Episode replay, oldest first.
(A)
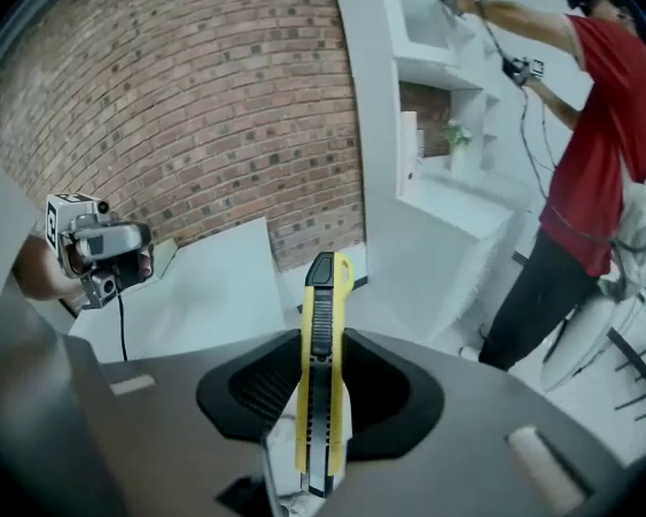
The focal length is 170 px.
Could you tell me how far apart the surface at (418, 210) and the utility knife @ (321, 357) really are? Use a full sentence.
As the crow flies, the surface at (418, 210) to the utility knife @ (321, 357) is 616 mm.
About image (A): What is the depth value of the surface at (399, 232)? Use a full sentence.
The camera depth at the surface at (399, 232) is 716 mm.
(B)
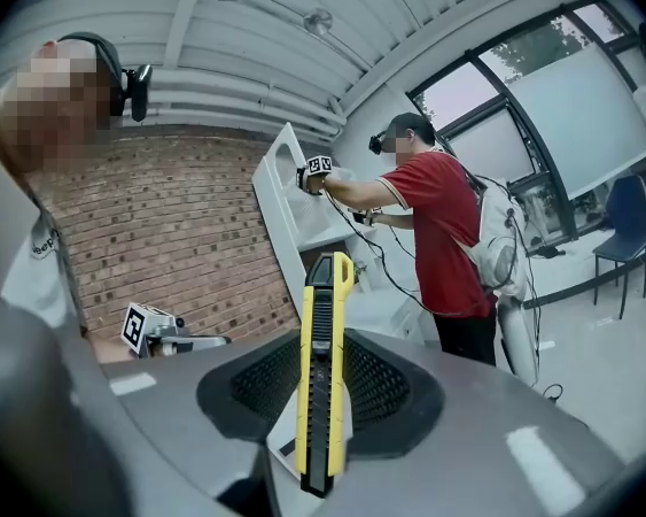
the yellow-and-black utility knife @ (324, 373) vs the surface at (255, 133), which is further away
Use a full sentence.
Given the yellow-and-black utility knife @ (324, 373) and the surface at (255, 133), the farther one from the lens is the surface at (255, 133).
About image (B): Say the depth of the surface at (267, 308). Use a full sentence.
The depth of the surface at (267, 308) is 1098 mm.
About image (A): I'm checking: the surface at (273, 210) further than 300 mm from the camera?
Yes
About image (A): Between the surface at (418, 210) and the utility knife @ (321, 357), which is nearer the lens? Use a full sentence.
The nearer to the camera, of the utility knife @ (321, 357) and the surface at (418, 210), is the utility knife @ (321, 357).
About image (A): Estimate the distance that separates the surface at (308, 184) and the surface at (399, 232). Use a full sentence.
Taking depth into account, the surface at (308, 184) and the surface at (399, 232) are 483 mm apart.
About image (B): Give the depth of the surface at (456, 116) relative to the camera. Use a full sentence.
The surface at (456, 116) is at a depth of 1181 mm.
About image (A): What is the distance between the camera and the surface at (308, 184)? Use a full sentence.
Judging by eye, the surface at (308, 184) is 787 mm from the camera.
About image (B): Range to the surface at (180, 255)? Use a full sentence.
The depth of the surface at (180, 255) is 841 mm.
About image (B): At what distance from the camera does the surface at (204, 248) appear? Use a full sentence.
The distance between the lens and the surface at (204, 248) is 938 mm.
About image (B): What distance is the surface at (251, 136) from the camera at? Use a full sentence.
The camera sees the surface at (251, 136) at a depth of 1341 mm.
